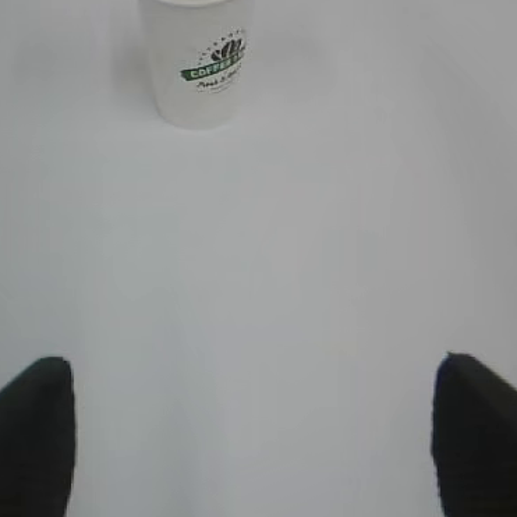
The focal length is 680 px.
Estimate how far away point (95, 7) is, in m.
0.59
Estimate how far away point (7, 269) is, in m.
0.42
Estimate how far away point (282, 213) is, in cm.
46.0
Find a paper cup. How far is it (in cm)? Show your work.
Pixel: (197, 28)
Edge pixels: (142, 25), (250, 25)
Size in pixels = 250 − 142 = 108 px
Physical size ≈ 6.9 cm
Distance from the camera = focal length × physical size ÷ size in pixels = 680 × 6.9 ÷ 108 = 43.4 cm
